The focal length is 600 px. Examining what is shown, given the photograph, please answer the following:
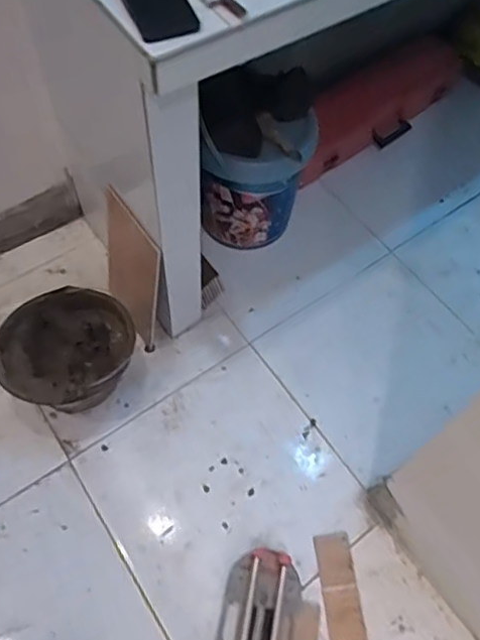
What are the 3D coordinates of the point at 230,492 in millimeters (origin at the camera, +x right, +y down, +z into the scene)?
(-21, 375, 1362)

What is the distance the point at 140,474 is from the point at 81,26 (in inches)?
37.67

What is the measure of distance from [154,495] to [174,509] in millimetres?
54

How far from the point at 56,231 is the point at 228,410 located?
69.7cm

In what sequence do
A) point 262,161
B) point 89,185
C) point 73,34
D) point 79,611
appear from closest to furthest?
point 73,34
point 79,611
point 262,161
point 89,185

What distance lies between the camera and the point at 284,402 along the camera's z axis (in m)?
1.48

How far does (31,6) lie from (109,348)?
71.4 cm

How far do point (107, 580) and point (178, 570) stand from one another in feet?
0.48

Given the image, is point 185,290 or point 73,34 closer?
point 73,34

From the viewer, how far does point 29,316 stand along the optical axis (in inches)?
52.40

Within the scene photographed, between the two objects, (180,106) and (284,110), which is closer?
(180,106)

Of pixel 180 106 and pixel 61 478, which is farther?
pixel 61 478

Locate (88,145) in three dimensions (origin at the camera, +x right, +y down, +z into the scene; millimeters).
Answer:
(-389, -447, 1496)

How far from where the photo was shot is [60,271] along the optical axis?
160.3 cm

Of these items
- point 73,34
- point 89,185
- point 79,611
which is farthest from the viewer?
point 89,185

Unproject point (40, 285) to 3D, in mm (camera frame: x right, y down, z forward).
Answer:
(-530, -93, 1593)

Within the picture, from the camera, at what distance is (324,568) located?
129.6cm

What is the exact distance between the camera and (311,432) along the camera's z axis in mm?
1441

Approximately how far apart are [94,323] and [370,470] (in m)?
0.71

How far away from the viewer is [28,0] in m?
0.99

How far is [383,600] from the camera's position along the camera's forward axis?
1288 millimetres

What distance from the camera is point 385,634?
4.132 ft

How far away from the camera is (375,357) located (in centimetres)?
155.1
